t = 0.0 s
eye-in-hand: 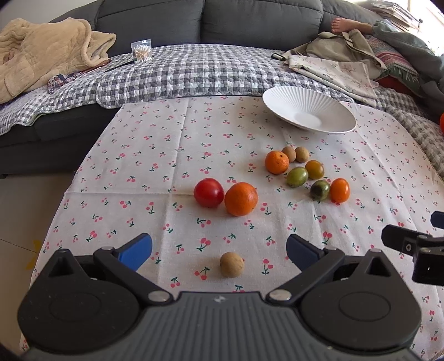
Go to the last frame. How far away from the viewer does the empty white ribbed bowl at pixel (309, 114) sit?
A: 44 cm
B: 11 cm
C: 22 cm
A
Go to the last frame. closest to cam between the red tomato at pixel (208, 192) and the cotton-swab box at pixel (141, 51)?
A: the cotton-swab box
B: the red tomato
B
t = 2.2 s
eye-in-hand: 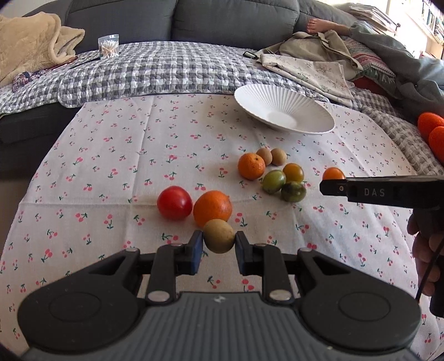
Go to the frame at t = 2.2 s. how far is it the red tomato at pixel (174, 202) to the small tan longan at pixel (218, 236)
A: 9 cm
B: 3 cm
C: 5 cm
A
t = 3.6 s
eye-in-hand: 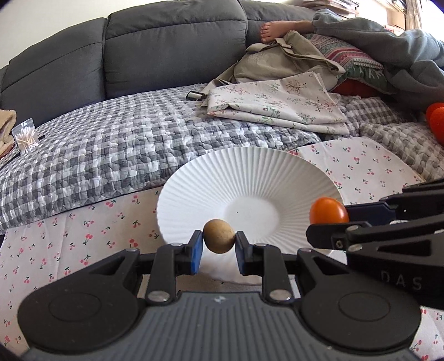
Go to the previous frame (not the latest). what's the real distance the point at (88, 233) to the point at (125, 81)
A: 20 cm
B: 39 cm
B
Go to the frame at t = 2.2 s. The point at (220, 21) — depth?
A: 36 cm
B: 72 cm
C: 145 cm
B
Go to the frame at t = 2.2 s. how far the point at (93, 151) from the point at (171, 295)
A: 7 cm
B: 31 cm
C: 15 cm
B
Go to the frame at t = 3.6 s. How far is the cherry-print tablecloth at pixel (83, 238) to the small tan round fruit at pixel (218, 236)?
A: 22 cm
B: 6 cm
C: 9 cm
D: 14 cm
A
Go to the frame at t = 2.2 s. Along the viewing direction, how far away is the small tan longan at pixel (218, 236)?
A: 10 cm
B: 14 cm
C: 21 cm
B
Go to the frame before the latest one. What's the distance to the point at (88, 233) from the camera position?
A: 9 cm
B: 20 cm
B
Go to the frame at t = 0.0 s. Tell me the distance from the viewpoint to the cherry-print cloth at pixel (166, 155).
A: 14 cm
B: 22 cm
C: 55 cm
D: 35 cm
D
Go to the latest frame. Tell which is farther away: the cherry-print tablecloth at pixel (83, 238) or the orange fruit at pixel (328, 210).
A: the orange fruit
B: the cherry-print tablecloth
B
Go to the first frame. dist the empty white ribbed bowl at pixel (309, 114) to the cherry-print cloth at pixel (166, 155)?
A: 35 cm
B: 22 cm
A
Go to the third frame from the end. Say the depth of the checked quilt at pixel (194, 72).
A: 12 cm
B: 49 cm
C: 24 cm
B
